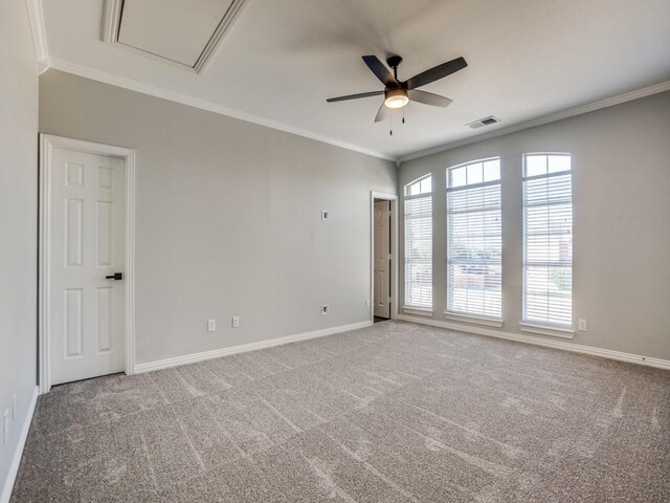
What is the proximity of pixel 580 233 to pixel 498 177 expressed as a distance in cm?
127

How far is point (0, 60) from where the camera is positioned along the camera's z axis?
1.53 m

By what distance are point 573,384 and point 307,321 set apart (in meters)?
3.06

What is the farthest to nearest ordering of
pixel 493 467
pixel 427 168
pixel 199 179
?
pixel 427 168
pixel 199 179
pixel 493 467

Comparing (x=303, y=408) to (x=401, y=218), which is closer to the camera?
(x=303, y=408)

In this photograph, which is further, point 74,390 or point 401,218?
point 401,218

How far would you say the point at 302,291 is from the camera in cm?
458

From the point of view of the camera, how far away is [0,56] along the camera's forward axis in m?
1.53

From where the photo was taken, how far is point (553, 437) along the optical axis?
2.15m

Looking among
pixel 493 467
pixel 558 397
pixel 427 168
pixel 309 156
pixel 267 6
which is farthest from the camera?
pixel 427 168

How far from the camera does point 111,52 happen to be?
277 centimetres

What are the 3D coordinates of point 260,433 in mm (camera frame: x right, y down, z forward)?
(-501, 1216, 2193)

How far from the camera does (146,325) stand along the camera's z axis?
3.28 meters

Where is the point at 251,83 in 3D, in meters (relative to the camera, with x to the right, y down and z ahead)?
(-0.83, -1.68, 3.27)

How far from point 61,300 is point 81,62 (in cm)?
212

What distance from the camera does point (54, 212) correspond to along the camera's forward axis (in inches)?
115

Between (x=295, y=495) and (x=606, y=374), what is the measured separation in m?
3.30

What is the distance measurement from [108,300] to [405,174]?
474 centimetres

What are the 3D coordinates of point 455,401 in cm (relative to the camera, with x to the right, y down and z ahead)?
(98, 122, 266)

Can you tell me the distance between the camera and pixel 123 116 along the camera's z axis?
126 inches

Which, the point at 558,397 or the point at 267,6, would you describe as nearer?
the point at 267,6

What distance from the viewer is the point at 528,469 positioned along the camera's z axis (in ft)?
6.03

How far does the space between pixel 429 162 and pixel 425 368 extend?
11.3ft
